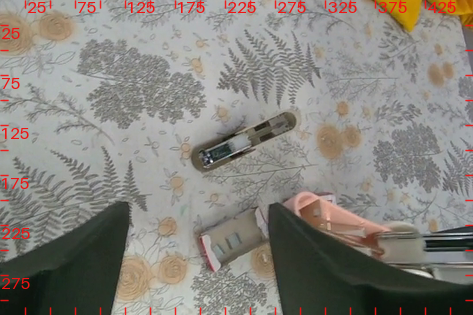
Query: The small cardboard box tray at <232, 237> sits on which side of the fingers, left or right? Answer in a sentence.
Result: To line up with the small cardboard box tray at <232, 237>, the gripper must shift right.
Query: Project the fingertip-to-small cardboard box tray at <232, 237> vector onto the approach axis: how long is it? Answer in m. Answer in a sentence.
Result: Projected onto the approach axis, the distance from the fingertips to the small cardboard box tray at <232, 237> comes to 0.087 m.
